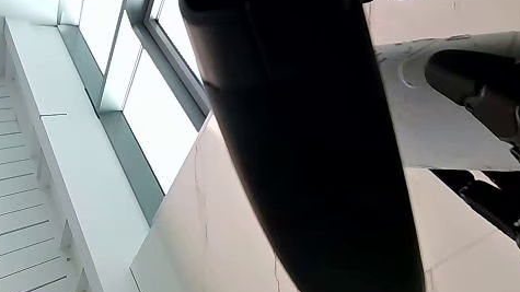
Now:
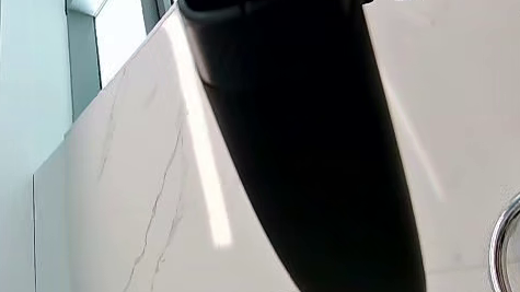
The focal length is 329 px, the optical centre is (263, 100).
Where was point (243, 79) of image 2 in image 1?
on the gripper
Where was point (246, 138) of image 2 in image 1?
on the gripper
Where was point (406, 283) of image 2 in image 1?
on the gripper
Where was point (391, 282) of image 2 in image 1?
on the gripper
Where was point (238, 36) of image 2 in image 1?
on the gripper
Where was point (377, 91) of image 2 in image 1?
on the gripper
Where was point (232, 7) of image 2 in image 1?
on the gripper
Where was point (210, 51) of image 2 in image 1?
on the gripper
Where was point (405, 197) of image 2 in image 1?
on the gripper
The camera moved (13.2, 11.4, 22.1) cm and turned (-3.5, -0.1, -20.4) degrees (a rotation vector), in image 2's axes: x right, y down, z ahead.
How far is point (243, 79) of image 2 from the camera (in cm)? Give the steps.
In image 1: it moves with the camera, so can't triangulate
Depth by eye ≈ 5.0 cm
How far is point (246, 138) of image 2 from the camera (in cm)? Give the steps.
In image 1: it moves with the camera, so can't triangulate
Depth by eye ≈ 5.4 cm
